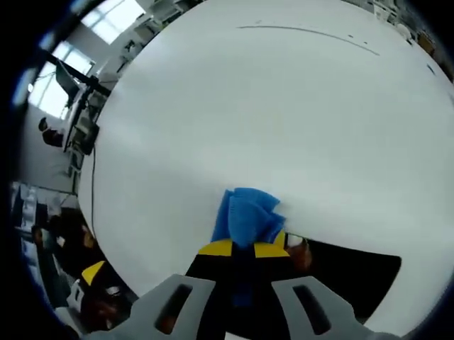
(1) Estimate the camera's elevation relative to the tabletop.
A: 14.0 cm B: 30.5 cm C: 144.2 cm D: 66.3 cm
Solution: A
